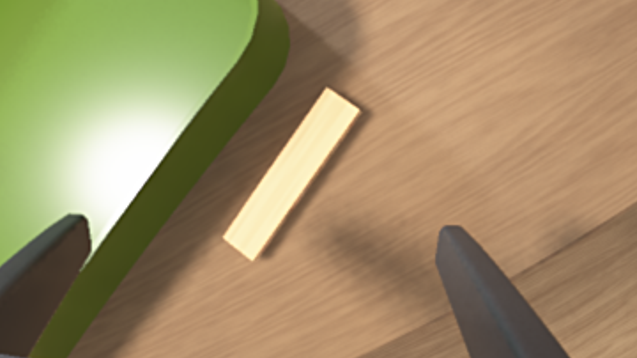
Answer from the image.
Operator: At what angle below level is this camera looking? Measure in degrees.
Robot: 79
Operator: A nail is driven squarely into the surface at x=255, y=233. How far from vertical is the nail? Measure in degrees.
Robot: 1
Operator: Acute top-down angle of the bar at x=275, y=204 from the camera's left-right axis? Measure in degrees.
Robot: 54
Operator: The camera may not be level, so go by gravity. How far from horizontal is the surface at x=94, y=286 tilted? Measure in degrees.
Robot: 90
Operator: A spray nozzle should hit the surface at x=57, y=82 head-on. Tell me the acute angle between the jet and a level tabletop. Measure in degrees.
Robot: 90
